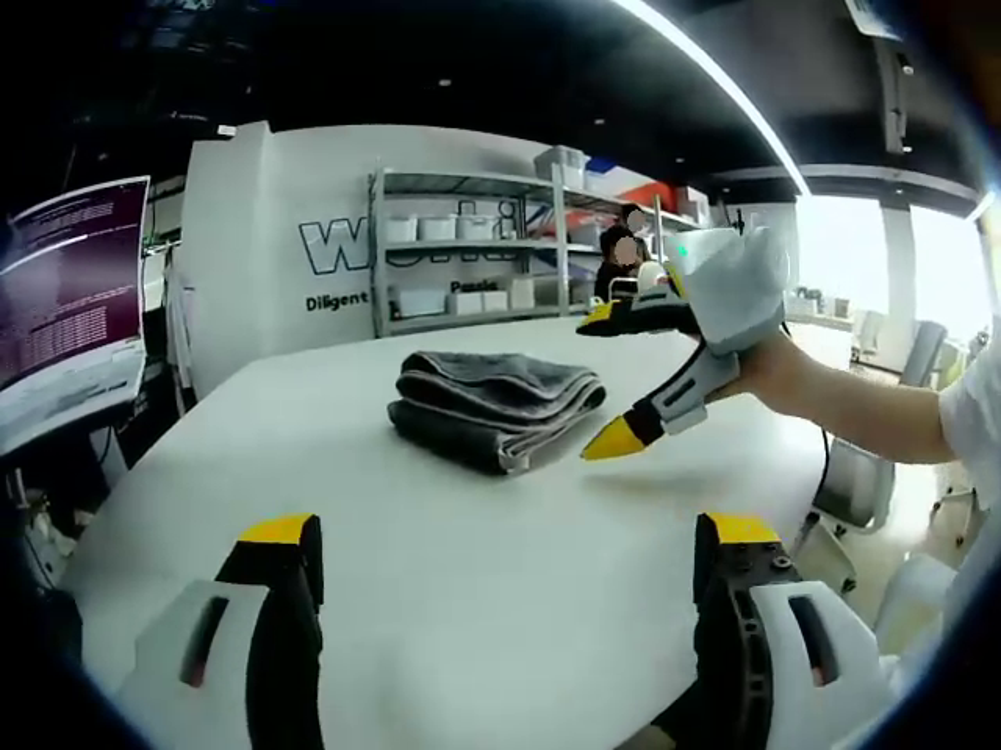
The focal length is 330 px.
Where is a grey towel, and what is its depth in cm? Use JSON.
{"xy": [493, 405], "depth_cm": 27.4}
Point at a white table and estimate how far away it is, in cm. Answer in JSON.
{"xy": [470, 594], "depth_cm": 14.3}
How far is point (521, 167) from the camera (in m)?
3.020
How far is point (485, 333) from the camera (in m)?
1.090
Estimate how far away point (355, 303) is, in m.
2.542
